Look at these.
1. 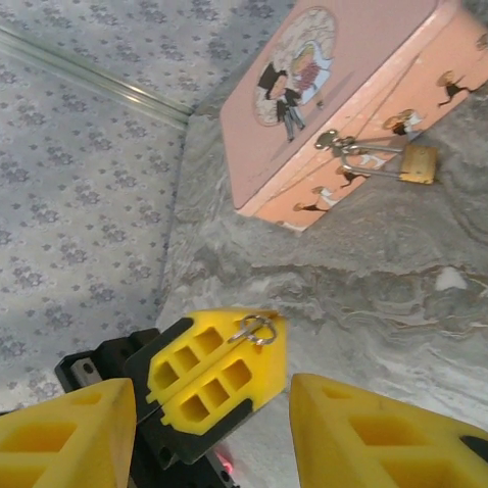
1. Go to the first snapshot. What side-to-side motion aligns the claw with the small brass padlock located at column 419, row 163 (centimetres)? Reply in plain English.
For the small brass padlock located at column 419, row 163: 16.8 cm right.
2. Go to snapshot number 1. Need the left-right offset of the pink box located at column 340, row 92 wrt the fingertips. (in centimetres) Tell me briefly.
That's 10.5 cm right.
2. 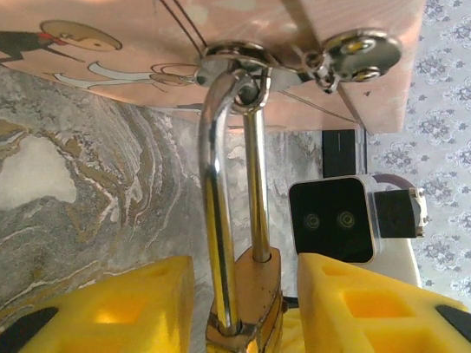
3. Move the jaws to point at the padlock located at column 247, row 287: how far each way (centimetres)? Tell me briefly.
The move is 0.1 cm right and 0.9 cm down.
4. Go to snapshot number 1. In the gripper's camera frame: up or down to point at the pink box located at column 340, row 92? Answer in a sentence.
It has to go up to point at the pink box located at column 340, row 92.
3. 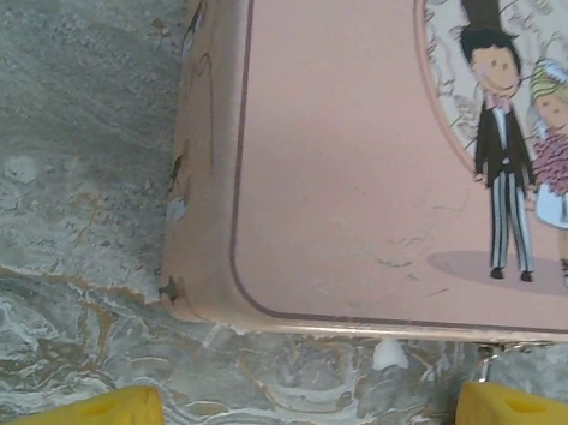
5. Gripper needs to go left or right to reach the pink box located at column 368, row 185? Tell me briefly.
From what I can see, right.
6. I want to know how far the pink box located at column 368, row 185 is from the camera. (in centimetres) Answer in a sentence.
The pink box located at column 368, row 185 sits about 13.6 cm away.
